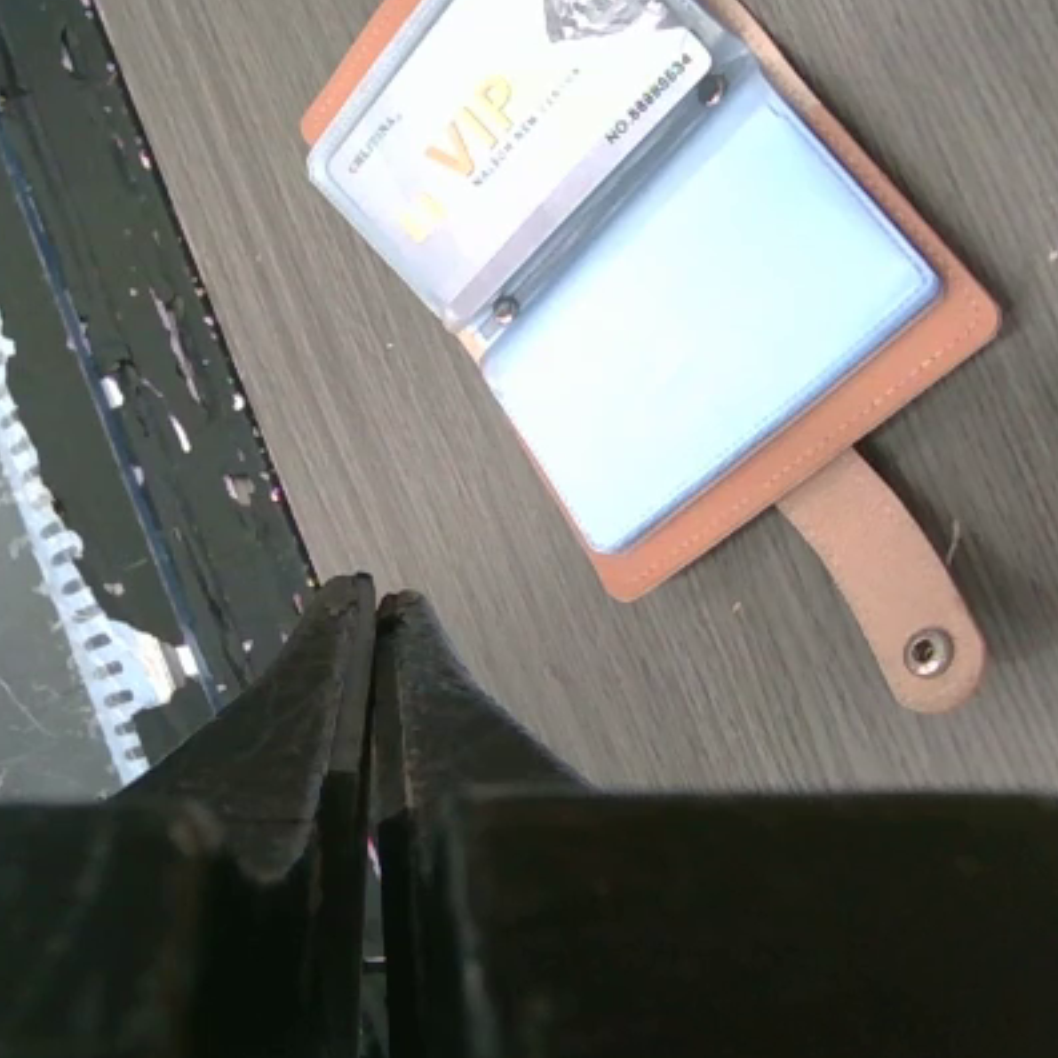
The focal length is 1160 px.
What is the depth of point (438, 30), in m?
0.27
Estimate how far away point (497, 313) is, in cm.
29.1
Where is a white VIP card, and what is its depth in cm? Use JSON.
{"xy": [555, 59], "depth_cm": 25.6}
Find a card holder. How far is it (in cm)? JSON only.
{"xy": [704, 299], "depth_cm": 24.6}
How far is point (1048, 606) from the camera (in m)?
0.23
